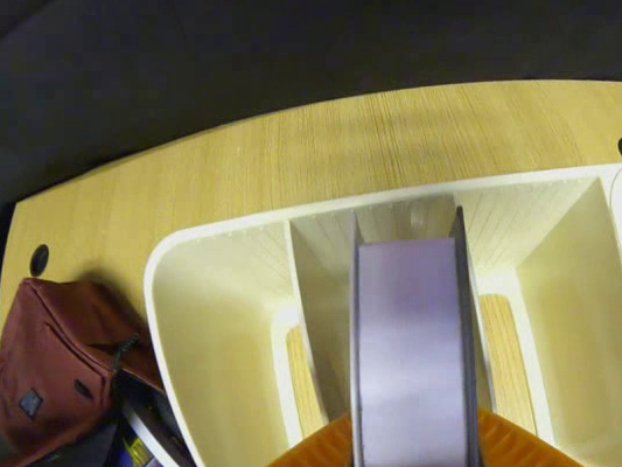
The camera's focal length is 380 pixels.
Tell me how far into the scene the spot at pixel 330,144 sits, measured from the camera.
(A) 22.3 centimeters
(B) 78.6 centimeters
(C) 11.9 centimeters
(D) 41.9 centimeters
D

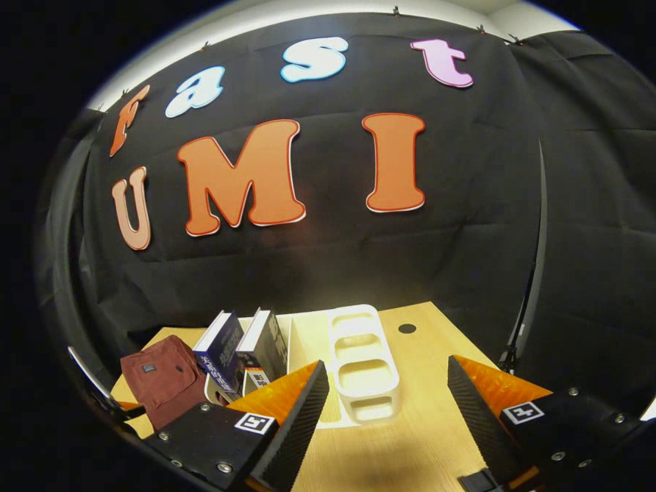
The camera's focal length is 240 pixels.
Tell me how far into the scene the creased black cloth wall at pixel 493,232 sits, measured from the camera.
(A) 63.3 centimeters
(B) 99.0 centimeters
A

